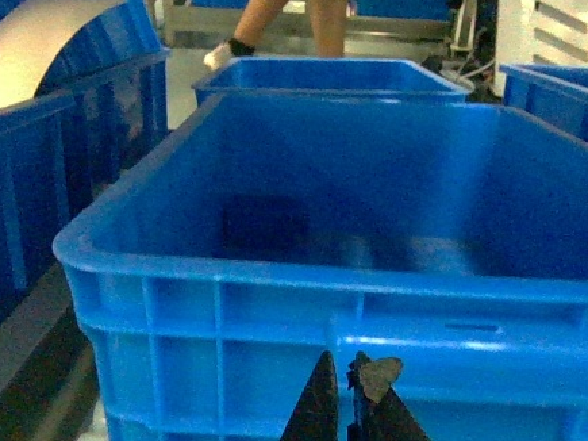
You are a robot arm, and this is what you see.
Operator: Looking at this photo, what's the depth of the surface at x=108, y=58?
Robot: 72 cm
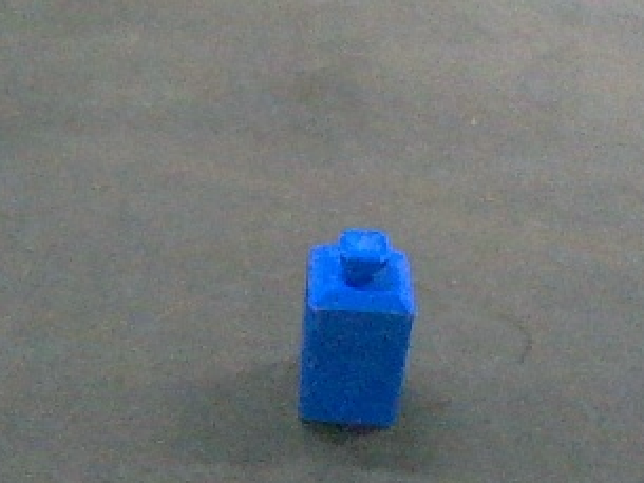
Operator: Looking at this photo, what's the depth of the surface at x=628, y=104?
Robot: 78 cm
